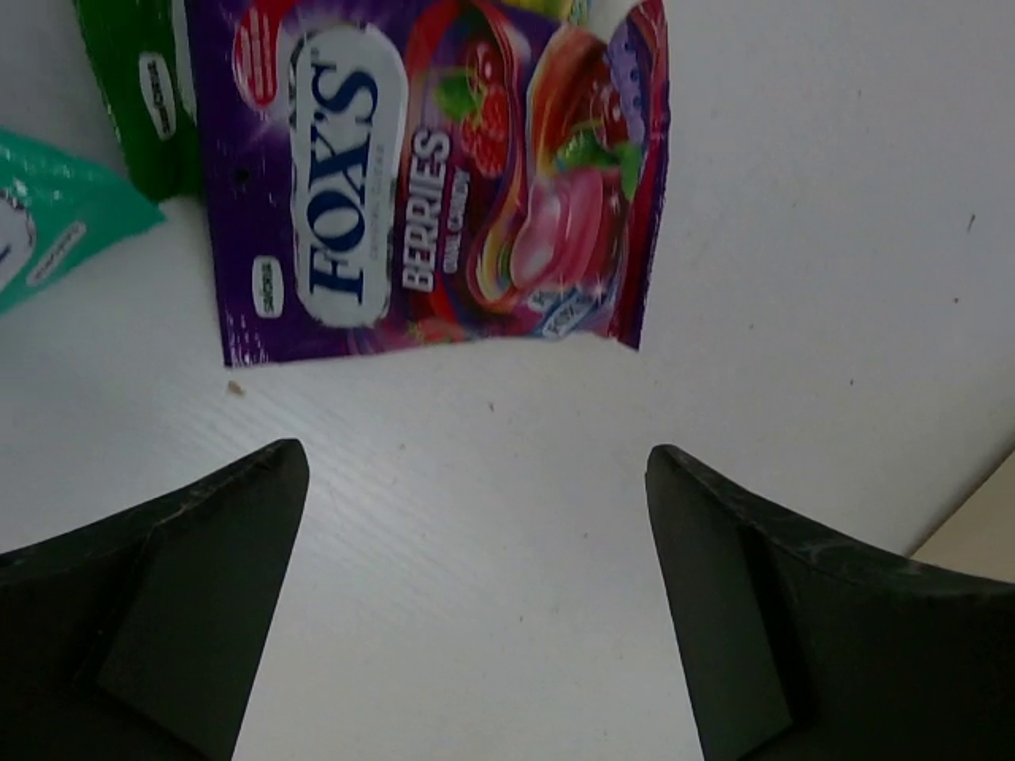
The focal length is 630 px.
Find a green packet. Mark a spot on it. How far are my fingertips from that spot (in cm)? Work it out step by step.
Where the fingertips would meet: pixel (473, 456), depth ≈ 14.9 cm
Green packet: pixel (135, 95), depth ≈ 17.7 cm
Forward = object depth - fingertip depth = 17.7 - 14.9 = 2.8 cm
Right of the fingertips ≈ -9.8 cm
Down from the fingertips ≈ -10.0 cm
Straight-line distance = sqrt(forward^2 + right^2 + down^2) = sqrt(2.8^2 + (-9.8)^2 + (-10.0)^2) = 14.3 cm
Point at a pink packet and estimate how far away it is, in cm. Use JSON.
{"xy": [428, 176], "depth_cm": 18.9}
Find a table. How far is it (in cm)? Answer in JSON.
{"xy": [793, 317], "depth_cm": 33.1}
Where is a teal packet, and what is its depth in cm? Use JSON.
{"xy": [46, 222], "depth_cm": 16.7}
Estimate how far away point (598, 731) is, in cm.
37.5
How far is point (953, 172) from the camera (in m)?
0.343
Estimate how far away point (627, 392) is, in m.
0.305
